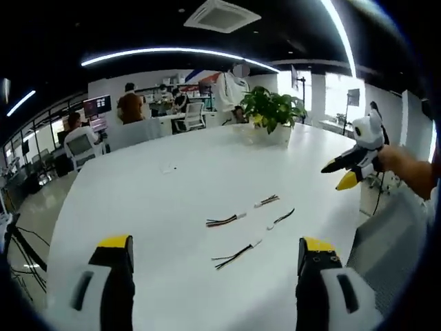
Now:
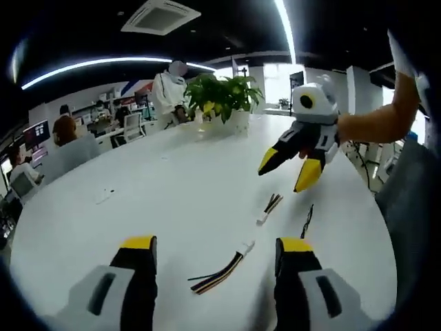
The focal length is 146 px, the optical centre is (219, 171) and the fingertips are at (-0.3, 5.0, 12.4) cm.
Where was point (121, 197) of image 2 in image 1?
[181, 174]
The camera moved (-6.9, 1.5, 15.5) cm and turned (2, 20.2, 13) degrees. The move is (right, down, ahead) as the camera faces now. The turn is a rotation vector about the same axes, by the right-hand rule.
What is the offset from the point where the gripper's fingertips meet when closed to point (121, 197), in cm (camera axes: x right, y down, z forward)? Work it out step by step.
In image 1: (181, 174)
Lens distortion: too large to triangulate
Depth by eye ≈ 26.8 cm
Right of the camera ≈ -21.8 cm
Down from the camera ≈ 5.8 cm
From the fingertips = (right, down, depth) − fingertips = (-21.8, 5.8, 26.8) − (-0.3, 5.0, 12.4) = (-21.5, 0.8, 14.4) cm
Between the fingers? no
